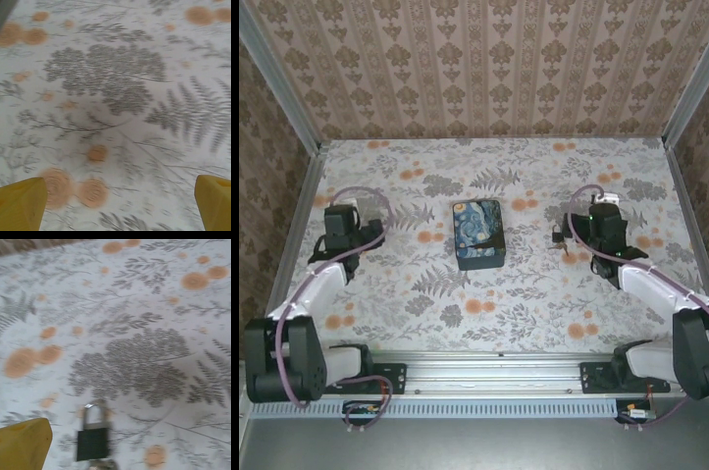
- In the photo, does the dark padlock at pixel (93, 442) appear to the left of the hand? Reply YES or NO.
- YES
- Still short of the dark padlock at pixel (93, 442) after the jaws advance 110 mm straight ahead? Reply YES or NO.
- NO
